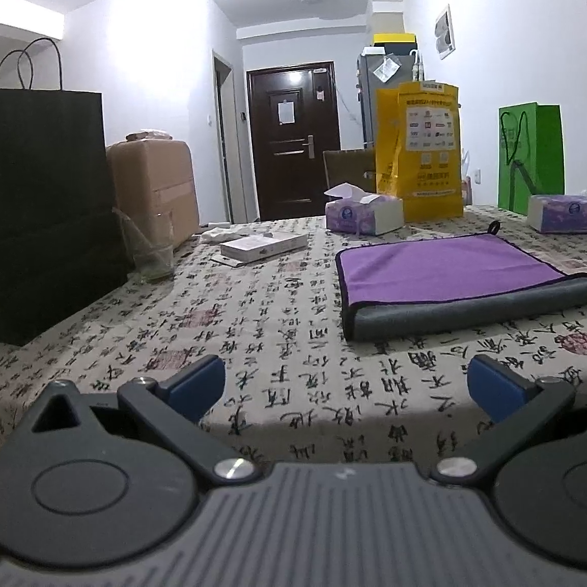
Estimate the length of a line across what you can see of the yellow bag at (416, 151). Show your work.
True span ≈ 19.4 cm
Opposite edges: (375, 153), (460, 149)
Span in pixels = √((460 - 375)² + (153 - 149)²) = 85 px
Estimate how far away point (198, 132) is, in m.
2.96
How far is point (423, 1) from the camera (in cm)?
262.0
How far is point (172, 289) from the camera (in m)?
0.51
